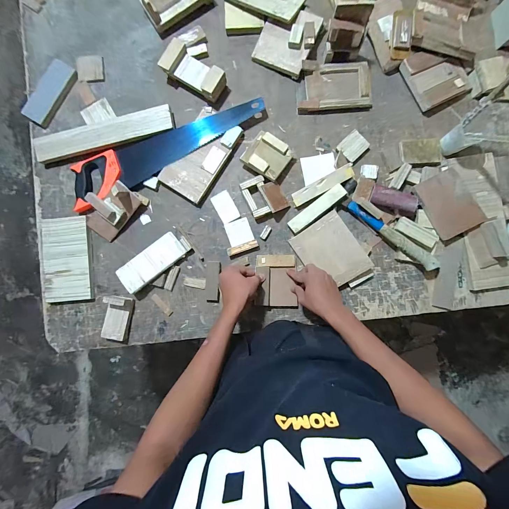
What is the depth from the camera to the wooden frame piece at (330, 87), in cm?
65.4
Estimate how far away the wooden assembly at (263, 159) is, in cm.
64.1
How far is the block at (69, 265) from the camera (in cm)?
65.4
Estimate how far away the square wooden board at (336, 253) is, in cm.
62.2
